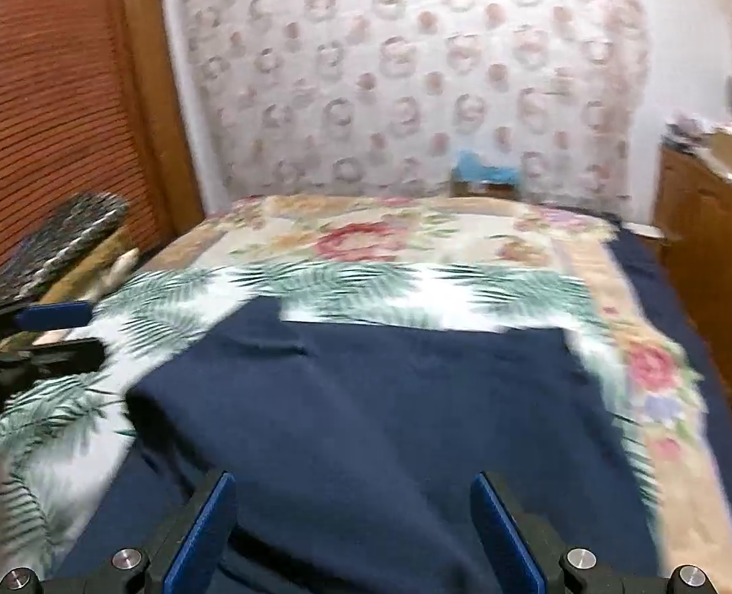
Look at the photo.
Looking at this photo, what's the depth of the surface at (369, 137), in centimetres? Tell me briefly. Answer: Depth: 200 cm.
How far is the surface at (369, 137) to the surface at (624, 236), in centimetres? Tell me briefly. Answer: 132 cm or so.
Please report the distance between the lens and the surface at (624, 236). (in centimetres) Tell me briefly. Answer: Approximately 111 cm.
